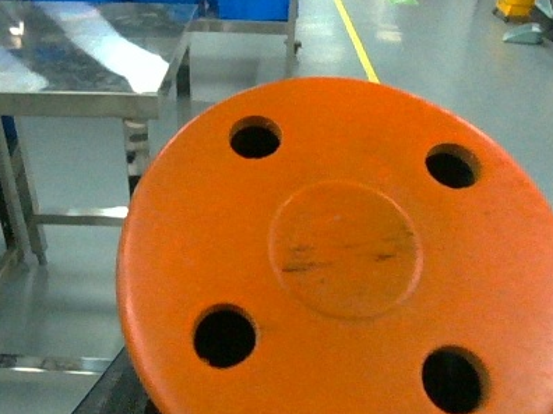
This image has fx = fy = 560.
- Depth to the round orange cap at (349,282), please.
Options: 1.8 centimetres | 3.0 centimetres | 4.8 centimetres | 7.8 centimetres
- 7.8 centimetres
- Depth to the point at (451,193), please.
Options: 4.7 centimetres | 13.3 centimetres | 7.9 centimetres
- 7.9 centimetres
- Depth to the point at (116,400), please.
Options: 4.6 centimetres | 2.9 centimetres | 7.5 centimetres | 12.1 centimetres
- 7.5 centimetres
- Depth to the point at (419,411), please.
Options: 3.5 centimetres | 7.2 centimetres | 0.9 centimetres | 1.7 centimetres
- 7.2 centimetres
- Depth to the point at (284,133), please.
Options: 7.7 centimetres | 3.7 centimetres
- 7.7 centimetres
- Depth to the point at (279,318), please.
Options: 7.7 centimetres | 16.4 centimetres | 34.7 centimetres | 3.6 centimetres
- 7.7 centimetres
